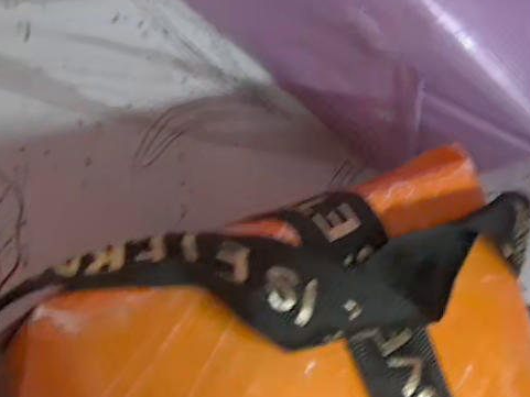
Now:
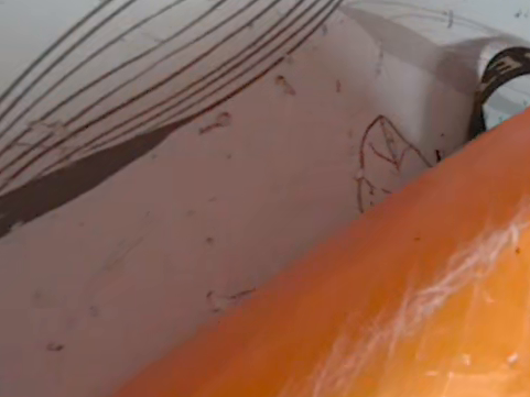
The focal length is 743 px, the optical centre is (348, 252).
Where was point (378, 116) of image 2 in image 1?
out of view
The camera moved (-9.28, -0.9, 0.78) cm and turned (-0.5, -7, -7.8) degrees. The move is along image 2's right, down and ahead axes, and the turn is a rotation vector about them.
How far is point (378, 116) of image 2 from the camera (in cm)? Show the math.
In image 1: out of view, so can't triangulate
Estimated depth ≈ 21.2 cm
